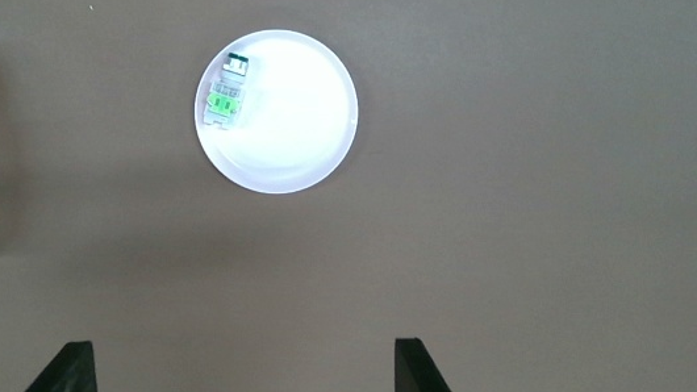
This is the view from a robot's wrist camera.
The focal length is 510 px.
Could you tell me the width of the plate at pixel [289, 136]? [mm] Format: JSON
Answer: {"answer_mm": 184}
What's the range from the camera to the plate at pixel [289, 136]? [mm] Format: JSON
Answer: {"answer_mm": 593}
